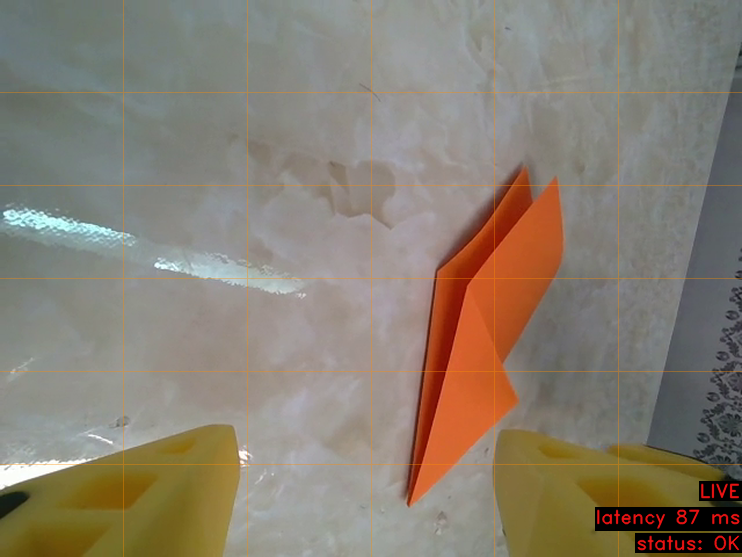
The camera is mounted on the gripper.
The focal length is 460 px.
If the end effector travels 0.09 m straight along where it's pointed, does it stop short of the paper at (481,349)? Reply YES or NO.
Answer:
YES.
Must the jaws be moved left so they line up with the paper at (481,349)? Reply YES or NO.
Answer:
NO.
